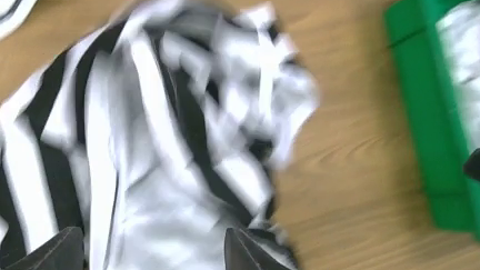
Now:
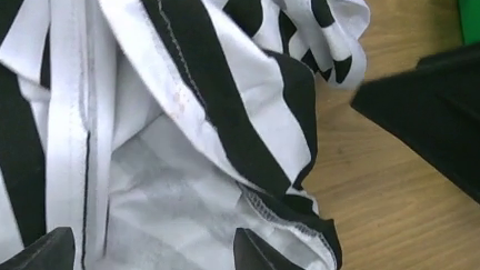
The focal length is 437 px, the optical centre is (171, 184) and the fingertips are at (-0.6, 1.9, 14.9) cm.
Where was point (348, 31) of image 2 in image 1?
[296, 113]
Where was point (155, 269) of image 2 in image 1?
out of view
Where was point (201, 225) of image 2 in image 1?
[189, 244]
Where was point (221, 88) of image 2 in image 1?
[204, 143]
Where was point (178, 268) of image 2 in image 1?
out of view
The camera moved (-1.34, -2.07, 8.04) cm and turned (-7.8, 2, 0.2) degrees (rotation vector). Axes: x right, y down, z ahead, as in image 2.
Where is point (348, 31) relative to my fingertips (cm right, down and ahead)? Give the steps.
Same point in image 1: (296, 113)
Lens distortion: small
Without the rotation = (296, 113) rotated by (7.8, -2, -0.2) degrees = (283, 51)
Parallax in x = 283 − 348 = -65 px
Pixels from centre = 283 − 171 = 112 px
Depth = (focal length × move right − pixels from centre × move ahead) ÷ parallax = (437 × (-1.34) − 112 × 8.04) ÷ (-65) = (-585.58 − 900.48) ÷ (-65) = -1486.06 ÷ (-65) = 22.9 cm
Right of the camera = (x − centre x) × depth ÷ focal length = (348 − 171) × 22.9 ÷ 437 = 9.3 cm
Down from the camera = (y − centre y) × depth ÷ focal length = (31 − 184) × 22.9 ÷ 437 = -8.0 cm
From the fingertips = (right, down, depth) − fingertips = (9.3, -8.0, 22.9) − (-0.6, 1.9, 14.9) = (9.9, -9.9, 8.0) cm
Between the fingers? no
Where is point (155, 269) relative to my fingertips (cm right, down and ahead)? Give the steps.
Same point in image 1: out of view, so can't triangulate
Depth by eye ≈ 24.2 cm
Right of the camera = (x − centre x) × depth ÷ focal length = (155 − 171) × 24.2 ÷ 437 = -0.9 cm
Down from the camera = (y − centre y) × depth ÷ focal length = (269 − 184) × 24.2 ÷ 437 = 4.7 cm
From the fingertips = (right, down, depth) − fingertips = (-0.9, 4.7, 24.2) − (-0.6, 1.9, 14.9) = (-0.3, 2.8, 9.3) cm
Between the fingers? no
